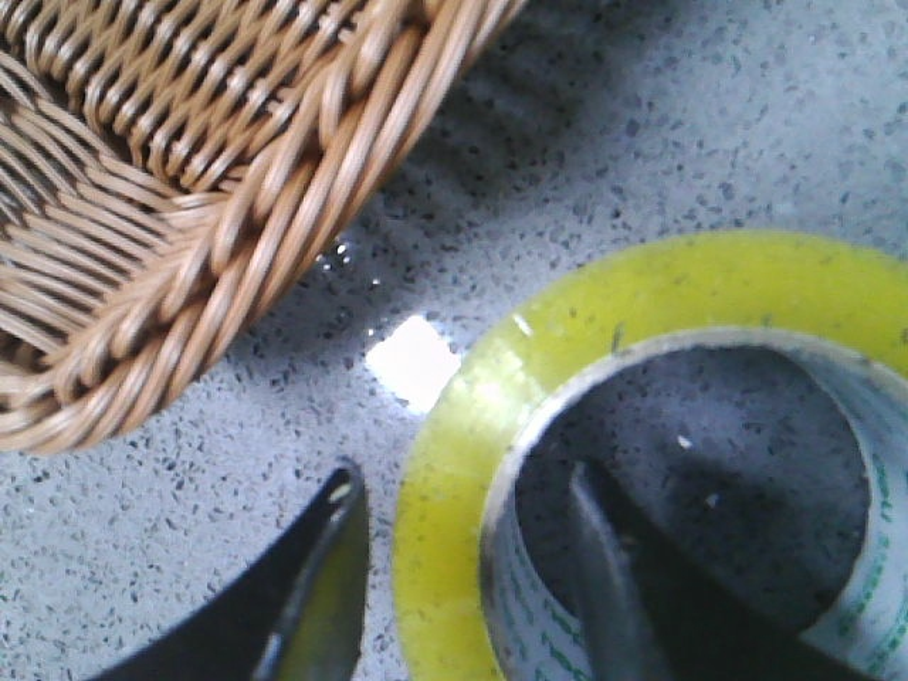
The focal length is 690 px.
### Must the end effector translate rightward to align with the yellow tape?
Yes.

### What's the camera depth reading for the yellow tape in inches? Round it.
About 4 inches.

